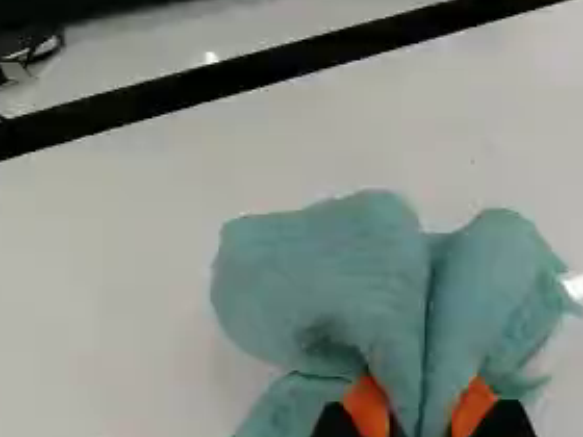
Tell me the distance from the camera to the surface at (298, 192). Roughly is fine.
Roughly 0.30 m
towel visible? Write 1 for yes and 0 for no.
1
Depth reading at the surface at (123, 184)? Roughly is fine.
Roughly 0.33 m
